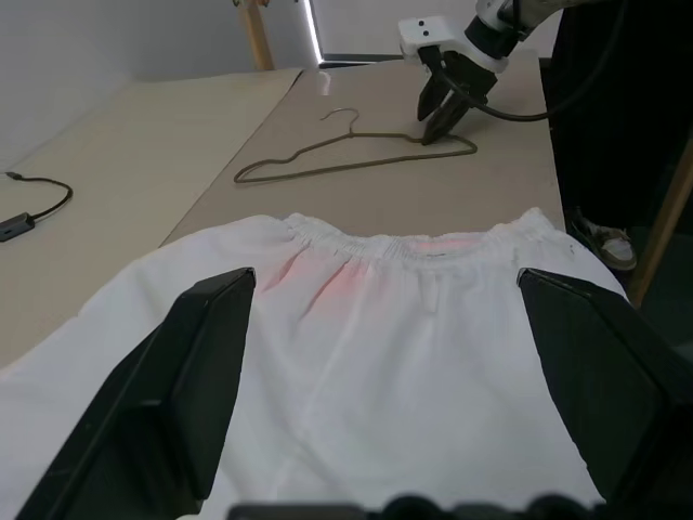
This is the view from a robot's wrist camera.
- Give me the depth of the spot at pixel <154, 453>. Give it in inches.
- That's 2.5 in.
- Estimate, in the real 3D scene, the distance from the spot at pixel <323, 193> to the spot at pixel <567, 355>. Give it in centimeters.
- Roughly 38.7 cm in a straight line.
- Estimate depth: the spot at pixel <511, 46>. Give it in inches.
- Roughly 17.0 in from the viewpoint.
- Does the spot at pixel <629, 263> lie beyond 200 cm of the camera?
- nope
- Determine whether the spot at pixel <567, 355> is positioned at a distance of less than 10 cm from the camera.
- yep
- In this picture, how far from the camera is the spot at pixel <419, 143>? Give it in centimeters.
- Roughly 49.7 cm from the viewpoint.
